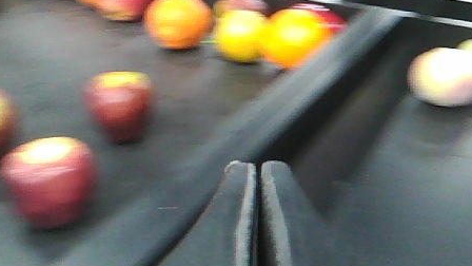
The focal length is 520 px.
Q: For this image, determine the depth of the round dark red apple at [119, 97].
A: Estimated at 59.5 cm.
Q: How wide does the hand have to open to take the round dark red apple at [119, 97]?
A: Probably around 7.1 cm.
